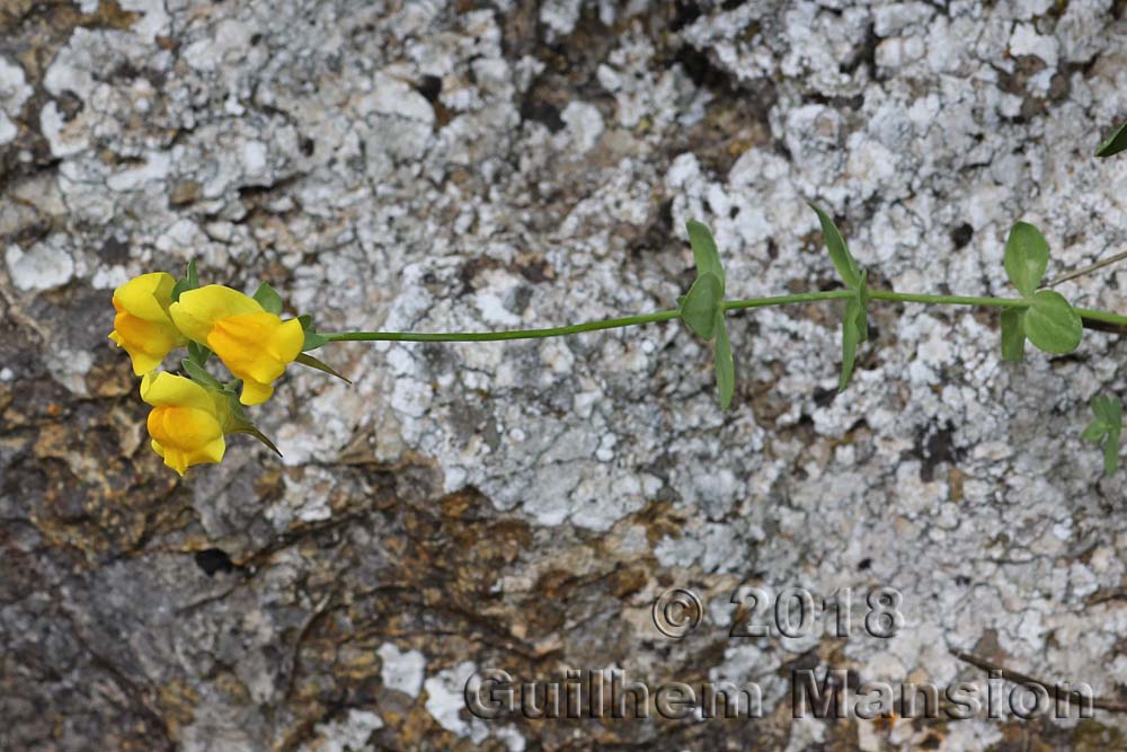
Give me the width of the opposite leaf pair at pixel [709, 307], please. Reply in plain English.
The real width of the opposite leaf pair at pixel [709, 307] is roughly 0.005 m.
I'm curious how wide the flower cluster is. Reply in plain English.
To fit around the flower cluster, the fingers should spread 0.024 m.
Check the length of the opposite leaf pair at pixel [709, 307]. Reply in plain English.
In the real world, the longest dimension of the opposite leaf pair at pixel [709, 307] is about 0.024 m.
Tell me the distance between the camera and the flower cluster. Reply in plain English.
From where the picture was taken, the flower cluster is about 0.187 m away.
